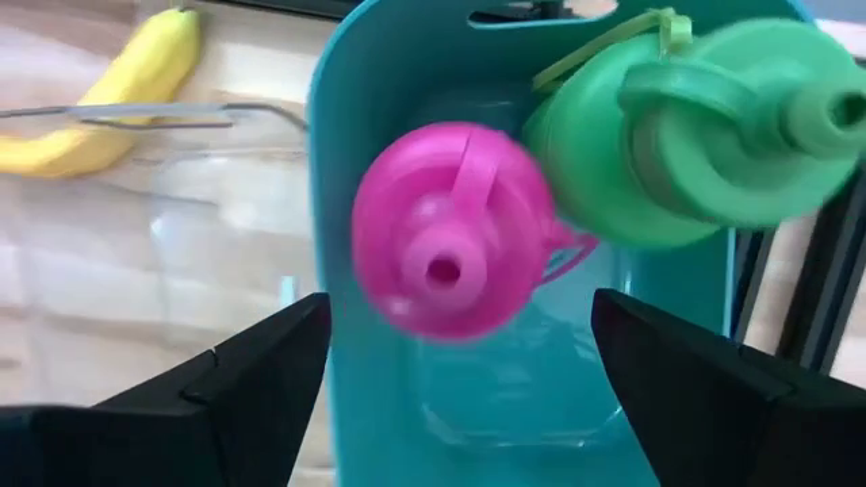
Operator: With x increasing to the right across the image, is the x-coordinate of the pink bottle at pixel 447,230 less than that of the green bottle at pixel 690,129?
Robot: yes
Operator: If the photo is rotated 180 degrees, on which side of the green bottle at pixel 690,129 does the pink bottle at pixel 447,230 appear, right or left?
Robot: right
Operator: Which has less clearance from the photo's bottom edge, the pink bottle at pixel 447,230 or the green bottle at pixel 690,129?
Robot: the pink bottle
